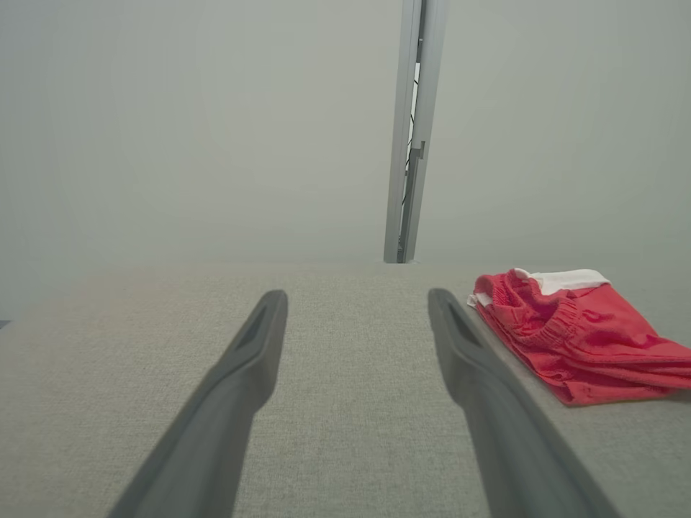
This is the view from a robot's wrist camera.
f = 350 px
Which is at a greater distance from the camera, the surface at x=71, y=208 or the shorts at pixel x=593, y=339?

surface at x=71, y=208

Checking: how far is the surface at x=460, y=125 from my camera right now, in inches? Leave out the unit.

27.1

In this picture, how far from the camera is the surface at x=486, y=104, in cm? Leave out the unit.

67.1

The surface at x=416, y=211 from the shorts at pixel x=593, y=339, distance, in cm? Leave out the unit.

53.3

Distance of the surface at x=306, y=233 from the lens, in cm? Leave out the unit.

76.9

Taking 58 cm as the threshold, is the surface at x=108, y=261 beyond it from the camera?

yes

